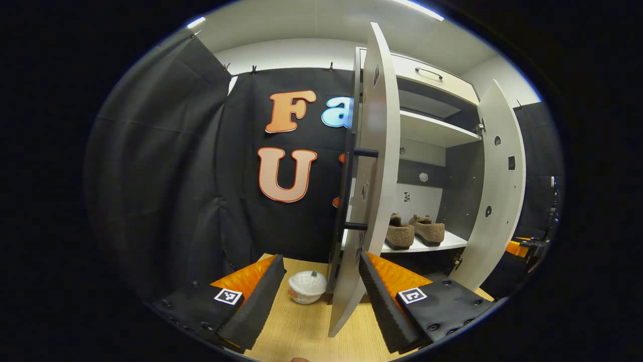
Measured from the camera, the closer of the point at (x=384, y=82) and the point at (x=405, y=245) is the point at (x=384, y=82).
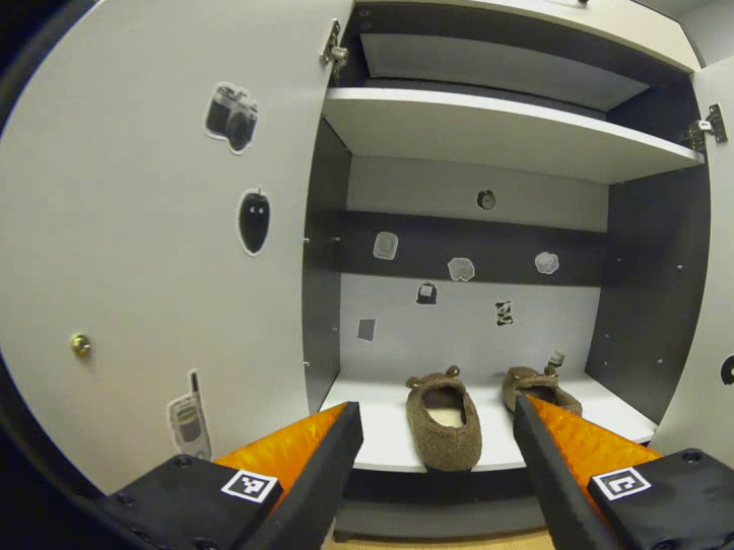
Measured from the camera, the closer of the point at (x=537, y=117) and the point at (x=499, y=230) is the point at (x=537, y=117).
